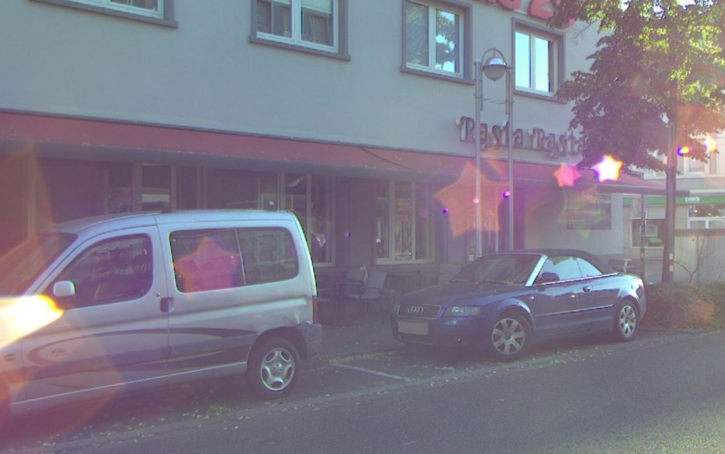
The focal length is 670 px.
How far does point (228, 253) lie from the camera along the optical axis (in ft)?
20.2

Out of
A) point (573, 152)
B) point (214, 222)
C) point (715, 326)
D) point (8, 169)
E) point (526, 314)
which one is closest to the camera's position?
point (214, 222)

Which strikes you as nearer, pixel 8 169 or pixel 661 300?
pixel 661 300

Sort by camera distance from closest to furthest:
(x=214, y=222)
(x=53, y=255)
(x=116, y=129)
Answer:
(x=53, y=255)
(x=214, y=222)
(x=116, y=129)

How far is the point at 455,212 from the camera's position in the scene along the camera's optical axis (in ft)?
47.0

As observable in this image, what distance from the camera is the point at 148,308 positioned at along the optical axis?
5.60m

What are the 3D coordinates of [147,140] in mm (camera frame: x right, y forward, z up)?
(-2751, 8561, 1055)

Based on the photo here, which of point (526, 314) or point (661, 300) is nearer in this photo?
point (526, 314)

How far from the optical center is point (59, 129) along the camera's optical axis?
8252 millimetres

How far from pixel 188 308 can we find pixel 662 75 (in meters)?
10.5

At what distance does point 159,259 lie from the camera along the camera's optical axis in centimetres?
571

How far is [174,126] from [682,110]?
400 inches

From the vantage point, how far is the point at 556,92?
13912mm

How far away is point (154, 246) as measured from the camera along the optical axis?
5.74 m

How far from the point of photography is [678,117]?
13.9 metres

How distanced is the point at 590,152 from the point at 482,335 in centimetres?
696

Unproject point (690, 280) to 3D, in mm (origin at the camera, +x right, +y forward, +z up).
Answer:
(5968, 11990, -944)

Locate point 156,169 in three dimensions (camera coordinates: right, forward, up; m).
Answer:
(-4.78, 15.51, 1.28)

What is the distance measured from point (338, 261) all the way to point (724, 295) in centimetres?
702

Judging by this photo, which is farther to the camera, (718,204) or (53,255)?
(718,204)

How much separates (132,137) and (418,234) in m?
7.26

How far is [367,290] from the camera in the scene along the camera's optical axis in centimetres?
1151

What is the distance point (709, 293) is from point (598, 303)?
367 cm
